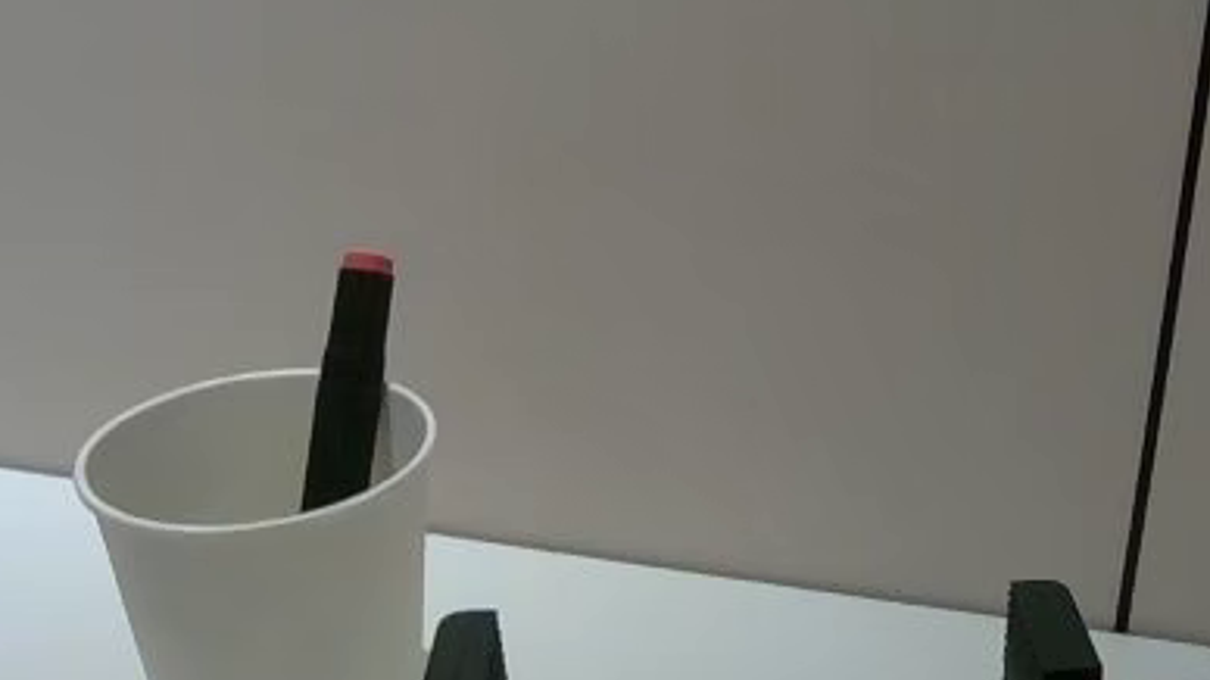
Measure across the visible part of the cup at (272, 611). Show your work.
Actual span: about 7.4 cm
Edges: (141, 658), (423, 558)
Apparent span = sqrt((423 - 141)^2 + (658 - 558)^2) = 299 px
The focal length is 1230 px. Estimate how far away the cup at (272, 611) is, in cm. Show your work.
Distance = focal length * actual span / apparent span = 1230 * 7.4 / 299 = 30.4 cm
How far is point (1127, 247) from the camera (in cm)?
39.7
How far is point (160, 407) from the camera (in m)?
0.337
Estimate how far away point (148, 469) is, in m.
0.328
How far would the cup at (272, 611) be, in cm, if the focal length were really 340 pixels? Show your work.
Distance = focal length * actual span / apparent span = 340 * 7.4 / 299 = 8.4 cm
